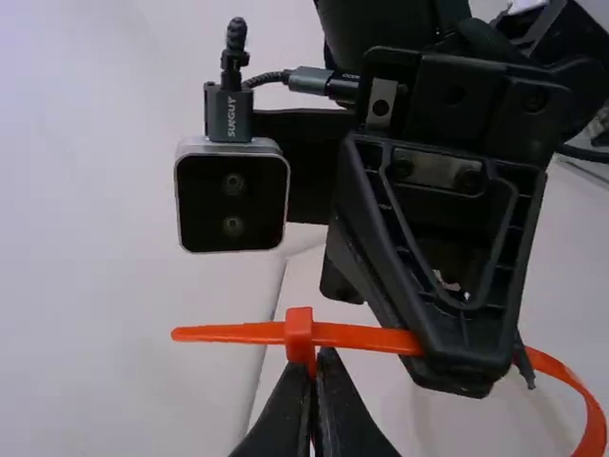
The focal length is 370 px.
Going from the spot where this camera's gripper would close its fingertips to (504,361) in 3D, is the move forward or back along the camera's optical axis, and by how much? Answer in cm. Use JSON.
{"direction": "back", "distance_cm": 2.7}

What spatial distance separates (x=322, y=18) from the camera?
0.189 meters

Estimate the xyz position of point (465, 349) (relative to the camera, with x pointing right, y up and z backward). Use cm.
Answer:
(2.8, -2.2, -6.8)

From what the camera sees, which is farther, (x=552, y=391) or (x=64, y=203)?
(x=64, y=203)

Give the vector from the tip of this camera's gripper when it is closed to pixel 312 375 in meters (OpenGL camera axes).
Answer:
(0.000, 0.003, 0.013)

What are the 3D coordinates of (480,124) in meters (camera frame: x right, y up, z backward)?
(0.057, 0.037, -0.126)

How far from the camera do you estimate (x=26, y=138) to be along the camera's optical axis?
0.445 metres

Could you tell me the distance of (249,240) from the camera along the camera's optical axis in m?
0.150

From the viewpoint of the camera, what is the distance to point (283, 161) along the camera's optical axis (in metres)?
0.139

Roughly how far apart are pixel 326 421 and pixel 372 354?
1.763ft

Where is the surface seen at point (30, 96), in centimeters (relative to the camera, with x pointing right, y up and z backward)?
(-36.5, 17.6, -47.7)

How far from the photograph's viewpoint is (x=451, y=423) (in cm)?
41.8

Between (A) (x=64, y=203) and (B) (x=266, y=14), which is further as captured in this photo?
(B) (x=266, y=14)

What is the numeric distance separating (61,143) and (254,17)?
477 millimetres

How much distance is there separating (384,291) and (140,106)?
729mm

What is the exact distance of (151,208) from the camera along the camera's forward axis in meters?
0.598

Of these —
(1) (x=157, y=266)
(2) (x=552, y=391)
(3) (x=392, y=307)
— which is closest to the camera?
(3) (x=392, y=307)

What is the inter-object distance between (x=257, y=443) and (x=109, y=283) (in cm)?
47.8

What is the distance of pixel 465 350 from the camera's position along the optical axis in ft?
0.223

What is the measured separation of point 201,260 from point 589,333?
579 mm

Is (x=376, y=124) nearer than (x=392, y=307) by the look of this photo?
No

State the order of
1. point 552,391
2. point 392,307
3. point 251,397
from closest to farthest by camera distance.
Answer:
1. point 392,307
2. point 552,391
3. point 251,397

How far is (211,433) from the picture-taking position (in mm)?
508

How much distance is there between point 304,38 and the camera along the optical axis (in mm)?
776

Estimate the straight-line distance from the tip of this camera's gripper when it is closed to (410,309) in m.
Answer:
0.032

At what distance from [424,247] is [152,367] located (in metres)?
0.451

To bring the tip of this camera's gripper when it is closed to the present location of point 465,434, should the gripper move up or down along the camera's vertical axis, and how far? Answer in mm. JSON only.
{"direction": "down", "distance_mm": 185}
